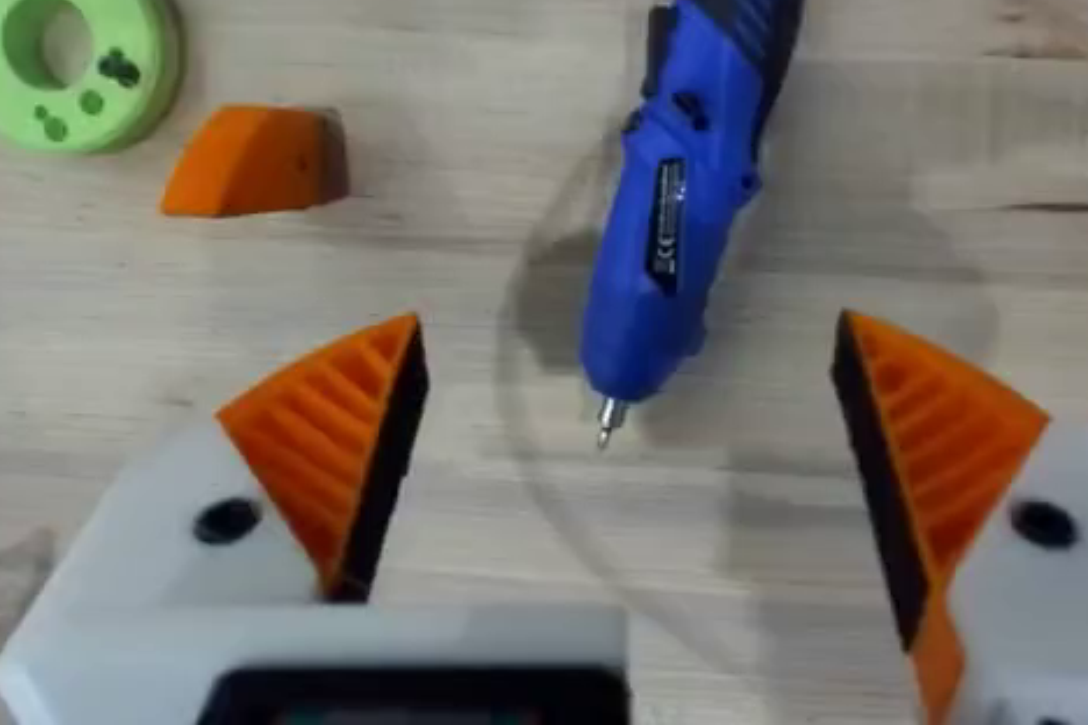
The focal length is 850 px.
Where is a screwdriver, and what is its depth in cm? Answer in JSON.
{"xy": [684, 168], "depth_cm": 31.0}
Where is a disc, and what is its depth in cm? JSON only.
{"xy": [63, 40], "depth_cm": 35.7}
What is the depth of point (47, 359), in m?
0.38
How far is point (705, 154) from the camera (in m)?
0.31
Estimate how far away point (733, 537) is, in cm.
37.3
